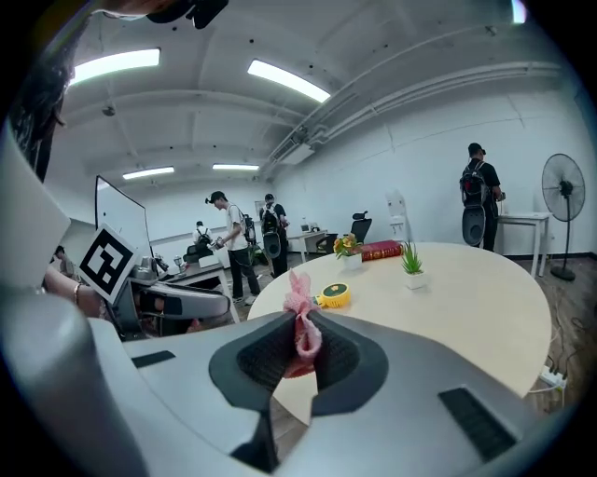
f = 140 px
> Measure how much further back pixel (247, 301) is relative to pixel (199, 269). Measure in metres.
0.81 meters
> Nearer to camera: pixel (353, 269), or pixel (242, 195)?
pixel (353, 269)
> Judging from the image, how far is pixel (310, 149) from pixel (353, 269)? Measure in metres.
3.76 meters
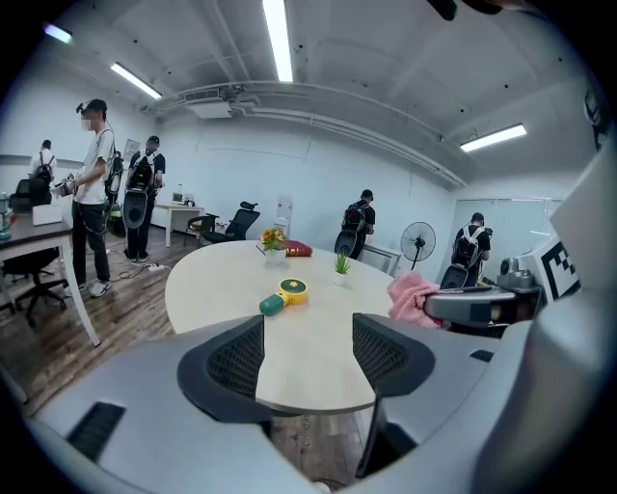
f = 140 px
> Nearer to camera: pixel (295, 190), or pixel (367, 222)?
pixel (367, 222)
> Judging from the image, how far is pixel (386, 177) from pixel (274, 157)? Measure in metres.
2.54 meters
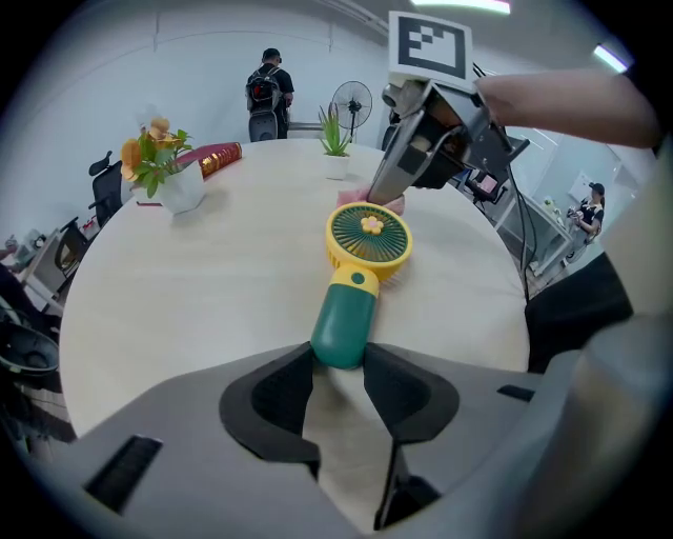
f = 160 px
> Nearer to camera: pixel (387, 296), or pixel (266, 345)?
pixel (266, 345)
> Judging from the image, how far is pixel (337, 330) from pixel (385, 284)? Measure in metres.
0.08 meters
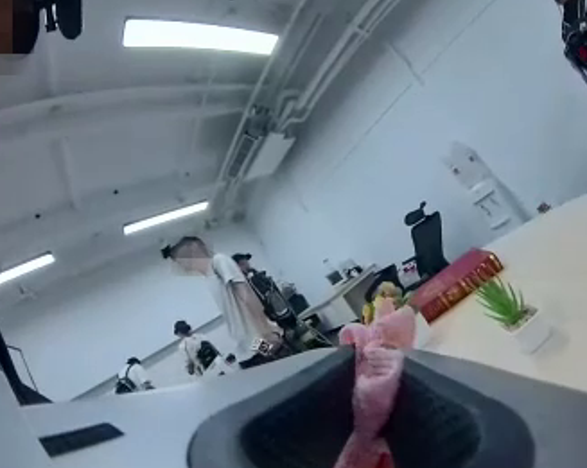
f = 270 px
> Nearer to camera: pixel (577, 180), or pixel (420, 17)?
pixel (577, 180)
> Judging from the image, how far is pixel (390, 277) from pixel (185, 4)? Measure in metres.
3.53 meters
